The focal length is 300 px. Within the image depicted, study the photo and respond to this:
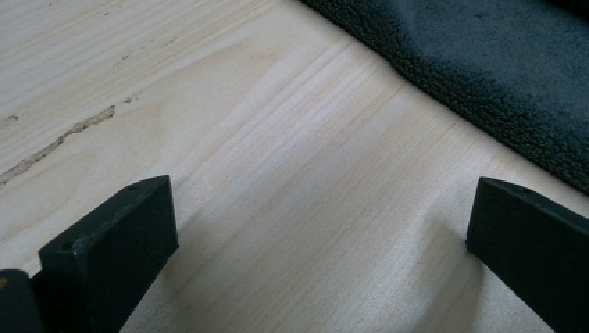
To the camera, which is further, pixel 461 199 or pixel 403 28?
pixel 403 28

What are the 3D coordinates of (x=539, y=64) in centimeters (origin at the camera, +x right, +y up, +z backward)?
(10.0, 4.2, -12.2)

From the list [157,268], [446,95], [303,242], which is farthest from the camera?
[446,95]

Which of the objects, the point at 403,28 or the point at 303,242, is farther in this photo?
the point at 403,28

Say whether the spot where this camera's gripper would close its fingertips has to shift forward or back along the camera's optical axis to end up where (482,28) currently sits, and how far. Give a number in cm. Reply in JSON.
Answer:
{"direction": "forward", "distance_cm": 1.9}

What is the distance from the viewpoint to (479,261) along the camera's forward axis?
94 millimetres

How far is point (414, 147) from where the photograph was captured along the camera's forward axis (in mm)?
113

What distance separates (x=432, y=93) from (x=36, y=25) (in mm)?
185

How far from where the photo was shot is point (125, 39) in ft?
0.46

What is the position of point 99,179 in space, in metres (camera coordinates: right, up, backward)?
(-0.070, -0.005, -0.107)

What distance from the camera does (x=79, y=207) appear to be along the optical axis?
0.336ft

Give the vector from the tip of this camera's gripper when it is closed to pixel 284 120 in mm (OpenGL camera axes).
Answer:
(-14, 26, -5)

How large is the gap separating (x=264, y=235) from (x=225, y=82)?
6.7cm

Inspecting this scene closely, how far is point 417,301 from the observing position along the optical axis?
0.09m

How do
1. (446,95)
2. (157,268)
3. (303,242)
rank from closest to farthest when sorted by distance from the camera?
(157,268) → (303,242) → (446,95)

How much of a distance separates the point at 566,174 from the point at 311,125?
92 millimetres

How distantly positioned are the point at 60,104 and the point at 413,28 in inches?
5.95

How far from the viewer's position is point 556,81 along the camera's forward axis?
0.386ft

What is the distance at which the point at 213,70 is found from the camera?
130mm

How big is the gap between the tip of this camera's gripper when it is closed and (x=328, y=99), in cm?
3.7

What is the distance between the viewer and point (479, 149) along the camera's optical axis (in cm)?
11.3

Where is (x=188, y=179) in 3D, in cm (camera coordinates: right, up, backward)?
(-3.8, -0.5, -10.7)

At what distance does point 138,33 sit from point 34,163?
7.2 cm

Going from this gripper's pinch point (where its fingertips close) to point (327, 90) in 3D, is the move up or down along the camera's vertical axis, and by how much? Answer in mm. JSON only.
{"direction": "up", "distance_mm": 39}

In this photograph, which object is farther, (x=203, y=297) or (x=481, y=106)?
(x=481, y=106)

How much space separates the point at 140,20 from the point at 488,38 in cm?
16.0

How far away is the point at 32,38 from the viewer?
0.458 feet
